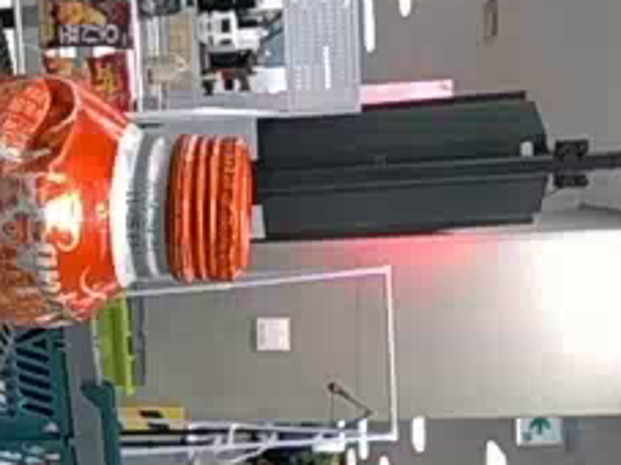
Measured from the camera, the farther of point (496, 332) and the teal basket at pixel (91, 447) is point (496, 332).
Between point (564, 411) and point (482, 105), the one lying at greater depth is point (564, 411).
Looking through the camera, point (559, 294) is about 2.33 m away.
